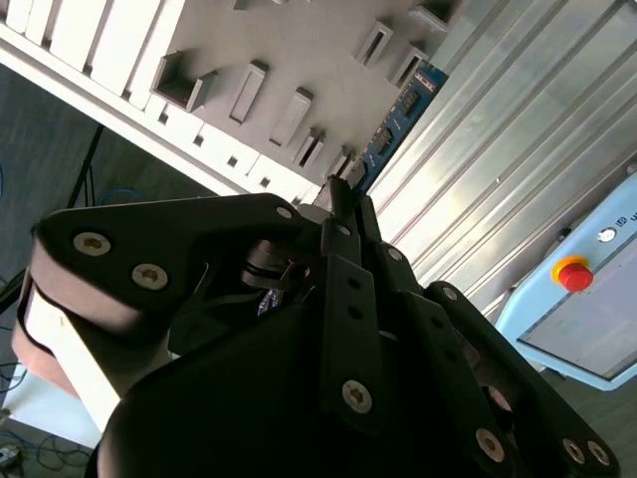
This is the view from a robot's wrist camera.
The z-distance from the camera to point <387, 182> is 16.3 inches.
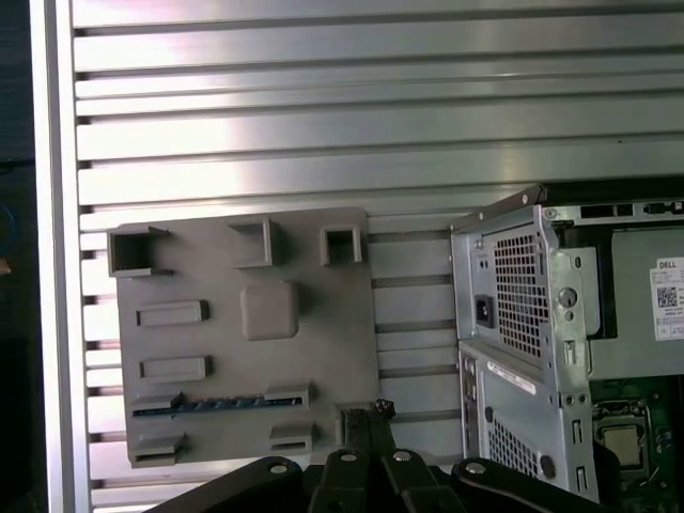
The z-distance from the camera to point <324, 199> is 14.7 inches.
